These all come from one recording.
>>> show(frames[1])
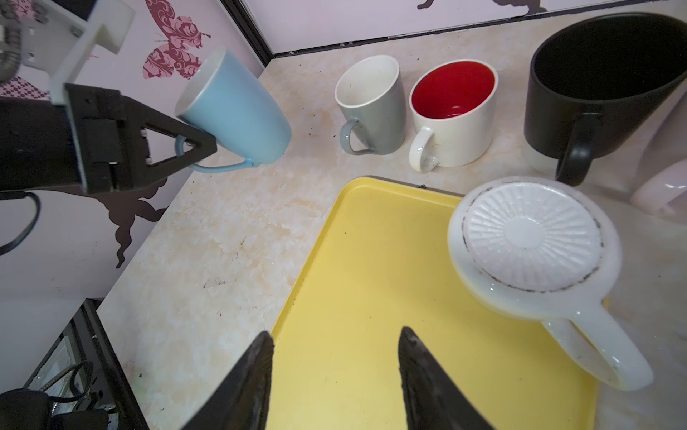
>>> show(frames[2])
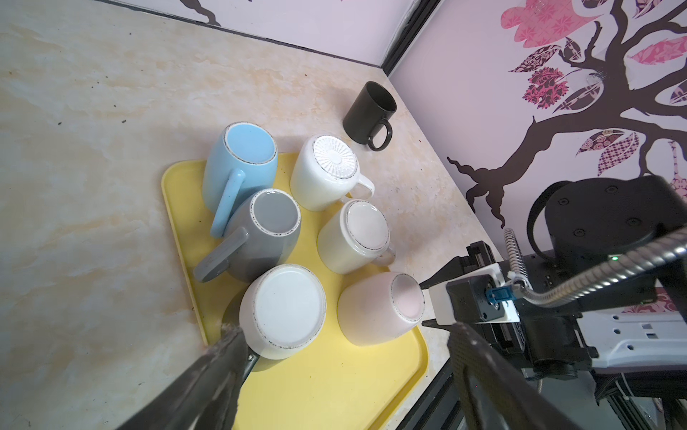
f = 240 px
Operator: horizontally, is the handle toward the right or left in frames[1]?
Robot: right
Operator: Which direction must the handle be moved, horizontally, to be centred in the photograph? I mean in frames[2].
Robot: right
